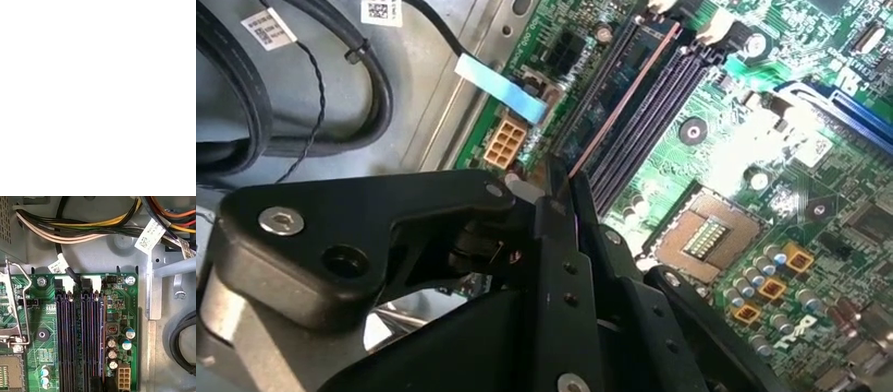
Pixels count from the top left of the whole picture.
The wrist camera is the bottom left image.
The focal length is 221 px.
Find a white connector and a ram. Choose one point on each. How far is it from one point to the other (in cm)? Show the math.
White connector: at (124, 377), depth: about 18.1 cm
Ram: at (102, 334), depth: about 17.7 cm
Gap in the image plane: about 4.0 cm
Depth gap = 18.1 - 17.7 = 0.4 cm
Straight-line distance = sqrt(gap in the image plane^2 + depth gap^2) = sqrt(4.0^2 + 0.4^2) = 4.0 cm
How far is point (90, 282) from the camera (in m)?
0.164
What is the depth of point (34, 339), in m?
0.185
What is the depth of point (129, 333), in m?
0.182
